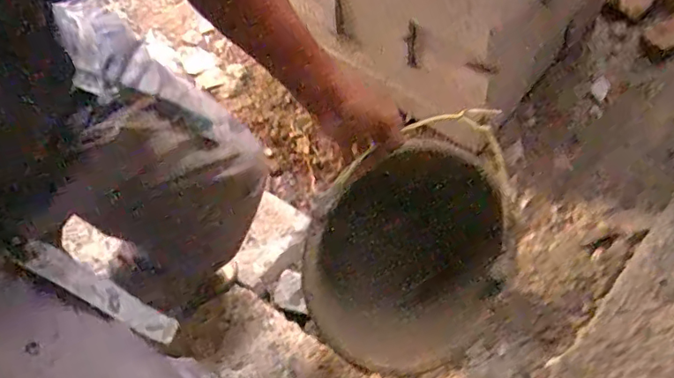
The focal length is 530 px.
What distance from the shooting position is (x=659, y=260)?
0.972 metres

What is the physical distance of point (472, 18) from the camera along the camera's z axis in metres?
0.907

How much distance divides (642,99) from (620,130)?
88 mm

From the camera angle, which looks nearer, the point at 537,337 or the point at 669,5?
the point at 537,337

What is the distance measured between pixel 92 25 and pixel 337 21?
0.613 meters

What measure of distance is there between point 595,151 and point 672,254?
0.301 m

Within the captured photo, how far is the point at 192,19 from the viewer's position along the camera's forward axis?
58.47 inches

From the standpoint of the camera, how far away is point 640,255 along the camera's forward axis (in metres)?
0.978

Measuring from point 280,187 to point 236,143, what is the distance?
18.93 inches

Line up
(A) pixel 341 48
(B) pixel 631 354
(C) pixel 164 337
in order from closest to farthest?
(C) pixel 164 337
(B) pixel 631 354
(A) pixel 341 48

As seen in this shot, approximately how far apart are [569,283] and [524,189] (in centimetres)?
22.6

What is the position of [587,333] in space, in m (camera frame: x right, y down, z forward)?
(0.436, 0.252, 0.910)

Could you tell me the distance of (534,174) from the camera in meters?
1.207

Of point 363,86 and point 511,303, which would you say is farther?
point 363,86

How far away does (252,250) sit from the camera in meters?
1.082

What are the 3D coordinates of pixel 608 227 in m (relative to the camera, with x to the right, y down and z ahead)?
(0.551, 0.079, 1.056)

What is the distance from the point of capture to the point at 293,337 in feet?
3.188

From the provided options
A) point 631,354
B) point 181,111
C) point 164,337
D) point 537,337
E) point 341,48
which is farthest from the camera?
point 341,48

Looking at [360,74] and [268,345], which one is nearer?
[268,345]

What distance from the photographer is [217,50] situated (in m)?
1.445

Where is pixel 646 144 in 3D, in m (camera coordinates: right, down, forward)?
(0.689, -0.098, 1.155)

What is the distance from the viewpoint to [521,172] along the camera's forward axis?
3.948 ft

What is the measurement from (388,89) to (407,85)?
1.73 inches
